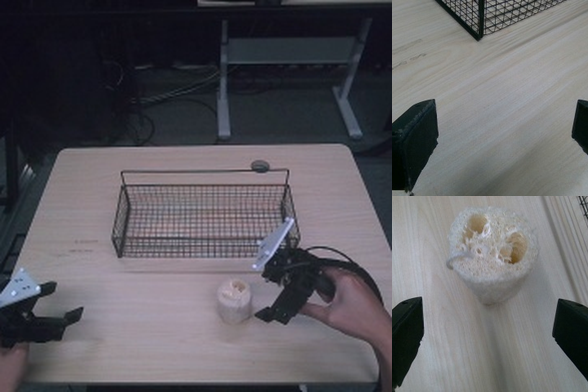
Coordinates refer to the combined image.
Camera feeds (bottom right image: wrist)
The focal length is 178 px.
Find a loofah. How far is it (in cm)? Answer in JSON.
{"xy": [492, 253], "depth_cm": 11.0}
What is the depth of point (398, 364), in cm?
7.0
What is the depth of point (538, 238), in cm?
19.4
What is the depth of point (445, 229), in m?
0.204
